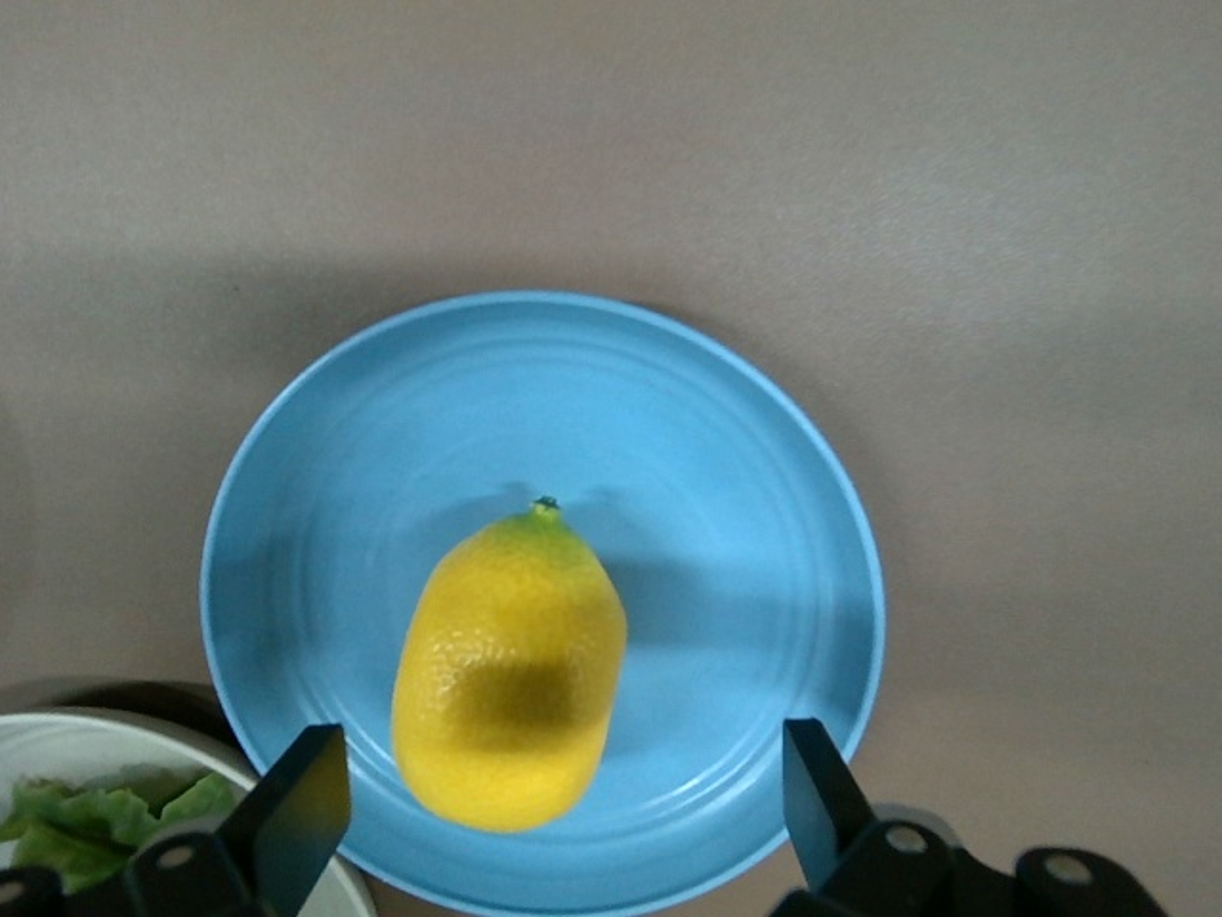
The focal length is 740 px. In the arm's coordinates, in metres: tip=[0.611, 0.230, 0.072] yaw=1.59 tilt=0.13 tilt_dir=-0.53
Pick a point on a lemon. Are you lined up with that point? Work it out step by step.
Lemon: pixel (506, 679)
Spot straight below the gripper: (574, 693)
Gap right in the image ≈ -0.016 m
Gap up in the image ≈ 0.005 m
Image right, in the arm's axes = (cos(yaw), sin(yaw)) = (cos(1.59), sin(1.59)) = (-0.019, 1.000)
Image up, in the arm's axes = (-sin(yaw), cos(yaw)) = (-1.000, -0.019)
Move = gap right × image right + gap up × image up = -0.016 × (-0.019, 1.000) + 0.005 × (-1.000, -0.019) = (-0.005, -0.016) m
New position = tip + move = (0.611, 0.230) + (-0.005, -0.016) = (0.606, 0.214) m
Distance to move = √((-0.005)² + (-0.016)²) = 0.017 m
Lined up (within 0.02 m)? 0.017 < 0.02, so yes
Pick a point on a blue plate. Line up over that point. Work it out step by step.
Blue plate: pixel (472, 405)
Spot straight below the gripper: (574, 693)
Gap right in the image ≈ -0.034 m
Gap up in the image ≈ 0.063 m
Image right, in the arm's axes = (cos(yaw), sin(yaw)) = (cos(1.59), sin(1.59)) = (-0.019, 1.000)
Image up, in the arm's axes = (-sin(yaw), cos(yaw)) = (-1.000, -0.019)
Move = gap right × image right + gap up × image up = -0.034 × (-0.019, 1.000) + 0.063 × (-1.000, -0.019) = (-0.062, -0.035) m
New position = tip + move = (0.611, 0.230) + (-0.062, -0.035) = (0.549, 0.195) m
Distance to move = √((-0.062)² + (-0.035)²) = 0.071 m
Lined up before the move (within 0.02 m)? 0.071 ≥ 0.02, so no
